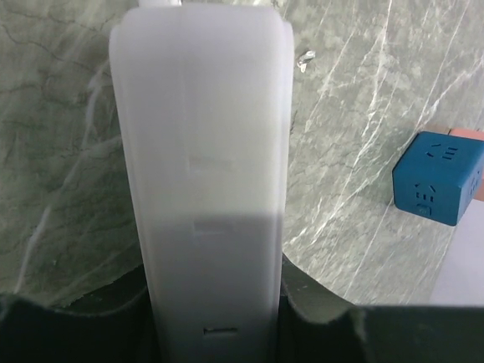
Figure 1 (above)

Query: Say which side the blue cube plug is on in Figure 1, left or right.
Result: right
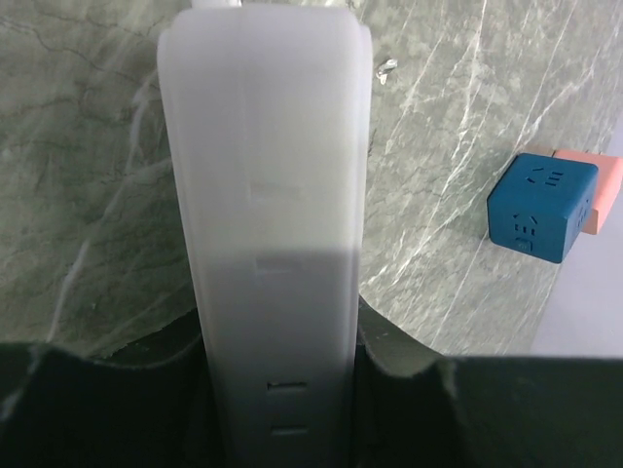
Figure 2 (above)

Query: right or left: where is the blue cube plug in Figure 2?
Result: right
